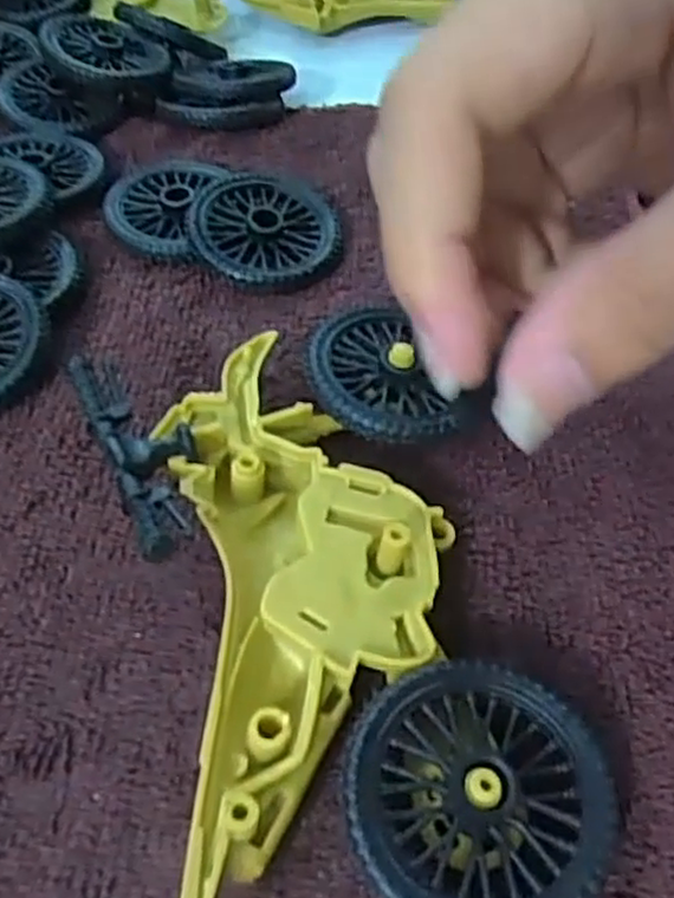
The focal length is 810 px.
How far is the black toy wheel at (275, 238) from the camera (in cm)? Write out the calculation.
Opposite edges: (187, 228), (343, 228)
True size ≈ 4.0 cm
Size in pixels = 343 - 187 = 156 px
Depth = focal length * true size / size in pixels = 810 * 4.0 / 156 = 20.8 cm
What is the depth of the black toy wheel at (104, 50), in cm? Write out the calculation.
Opposite edges: (42, 50), (169, 54)
True size ≈ 3.9 cm
Size in pixels = sqrt((169 - 42)^2 + (54 - 50)^2) = 127 px
Depth = focal length * true size / size in pixels = 810 * 3.9 / 127 = 24.9 cm
